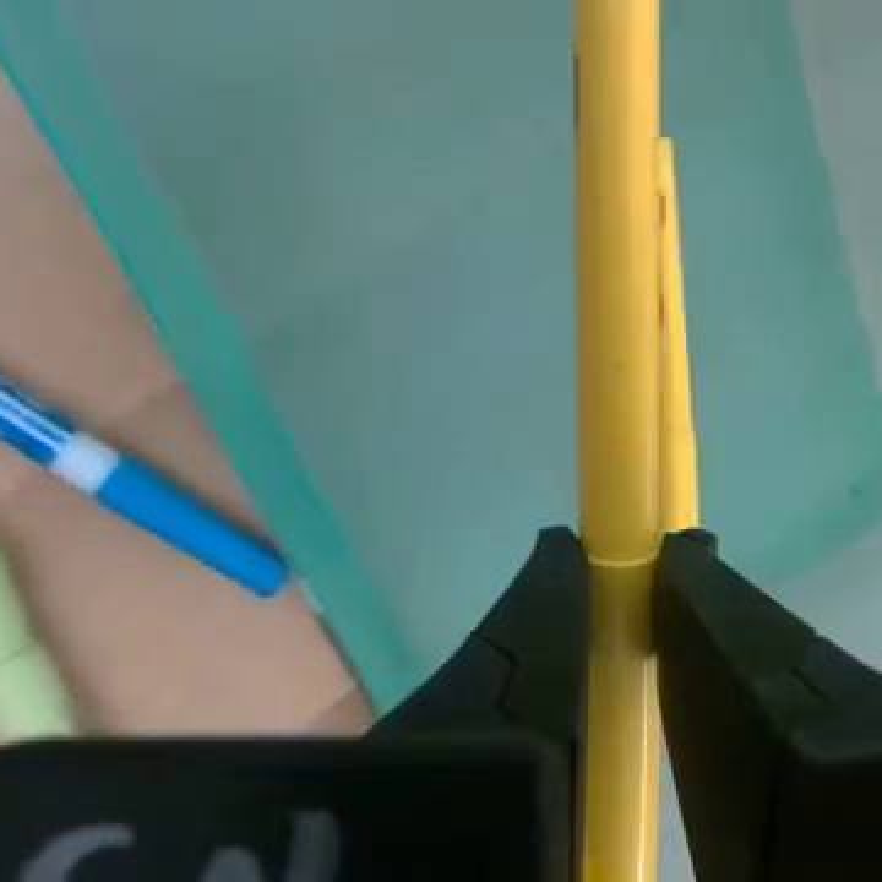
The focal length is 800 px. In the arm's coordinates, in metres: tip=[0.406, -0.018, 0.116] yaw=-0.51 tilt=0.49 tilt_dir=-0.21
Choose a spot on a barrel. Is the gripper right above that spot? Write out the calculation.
Barrel: at (618, 520)
Going straight down, the gripper lands at: (381, 429)
Gap right in the picture ~ -0.004 m
Gap up in the picture ~ 0.011 m, ignoring height (the point only appears below the landing spot because of the viewpoint)
Picture right, in the arm's axes = (cos(yaw), sin(yaw)) = (cos(-0.51), sin(-0.51)) = (0.873, -0.488)
Picture up, in the arm's axes = (-sin(yaw), cos(yaw)) = (0.488, 0.873)
Move = gap right * picture right + gap up * picture up = -0.004 * (0.873, -0.488) + 0.011 * (0.488, 0.873) = (0.002, 0.012) m
Target = tip + move = (0.406, -0.018) + (0.002, 0.012) = (0.408, -0.006) m
Length of the move = sqrt(0.002**2 + 0.012**2) = 0.012 m
Lined up (within 0.02 m)? 0.012 < 0.02, so yes
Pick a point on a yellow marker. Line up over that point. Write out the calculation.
Yellow marker: at (618, 292)
Going straight down, the gripper lands at: (381, 429)
Gap right in the picture ~ -0.004 m
Gap up in the picture ~ 0.038 m
Picture right, in the arm's axes = (cos(yaw), sin(yaw)) = (cos(-0.51), sin(-0.51)) = (0.873, -0.488)
Picture up, in the arm's axes = (-sin(yaw), cos(yaw)) = (0.488, 0.873)
Move = gap right * picture right + gap up * picture up = -0.004 * (0.873, -0.488) + 0.038 * (0.488, 0.873) = (0.015, 0.035) m
Target = tip + move = (0.406, -0.018) + (0.015, 0.035) = (0.421, 0.017) m
Length of the move = sqrt(0.015**2 + 0.035**2) = 0.038 m
Lined up already (within 0.02 m)? 0.038 >= 0.02, so no
